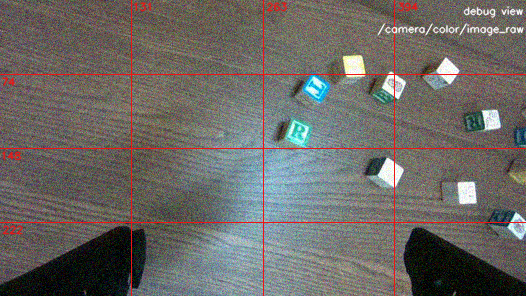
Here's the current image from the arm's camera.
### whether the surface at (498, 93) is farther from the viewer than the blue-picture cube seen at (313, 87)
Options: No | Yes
Yes

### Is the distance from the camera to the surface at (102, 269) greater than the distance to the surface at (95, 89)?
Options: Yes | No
No

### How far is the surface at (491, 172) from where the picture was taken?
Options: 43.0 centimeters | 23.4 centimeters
43.0 centimeters

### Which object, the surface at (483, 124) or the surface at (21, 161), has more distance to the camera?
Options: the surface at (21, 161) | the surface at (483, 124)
the surface at (483, 124)

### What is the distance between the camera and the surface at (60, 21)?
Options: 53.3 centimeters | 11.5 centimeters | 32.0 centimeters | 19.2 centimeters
32.0 centimeters

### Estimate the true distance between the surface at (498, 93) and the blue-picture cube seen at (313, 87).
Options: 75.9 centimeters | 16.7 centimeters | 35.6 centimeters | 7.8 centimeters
35.6 centimeters

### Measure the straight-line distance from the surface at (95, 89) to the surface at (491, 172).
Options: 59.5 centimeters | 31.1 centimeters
59.5 centimeters

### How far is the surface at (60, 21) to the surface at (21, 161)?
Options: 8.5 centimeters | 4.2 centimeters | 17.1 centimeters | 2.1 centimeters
17.1 centimeters

